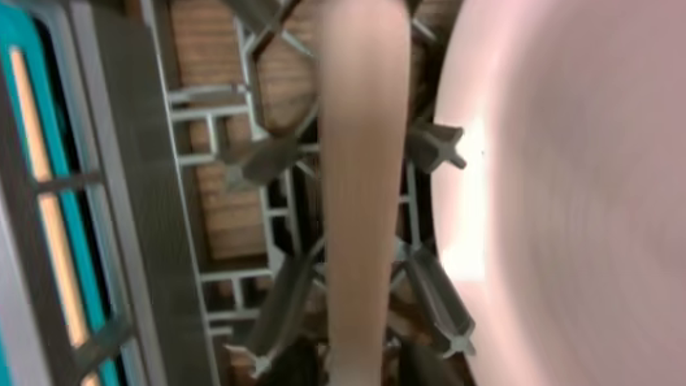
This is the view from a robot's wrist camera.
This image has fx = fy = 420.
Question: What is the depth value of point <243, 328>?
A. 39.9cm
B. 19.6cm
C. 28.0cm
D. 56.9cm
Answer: B. 19.6cm

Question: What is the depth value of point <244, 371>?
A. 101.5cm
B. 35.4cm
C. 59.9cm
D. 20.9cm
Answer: D. 20.9cm

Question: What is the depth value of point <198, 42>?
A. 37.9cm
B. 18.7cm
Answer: B. 18.7cm

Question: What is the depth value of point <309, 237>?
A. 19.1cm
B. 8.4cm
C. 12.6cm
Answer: A. 19.1cm

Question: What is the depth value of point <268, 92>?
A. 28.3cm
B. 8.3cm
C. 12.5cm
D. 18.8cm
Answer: D. 18.8cm

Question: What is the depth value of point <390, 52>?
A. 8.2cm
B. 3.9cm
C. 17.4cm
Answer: A. 8.2cm

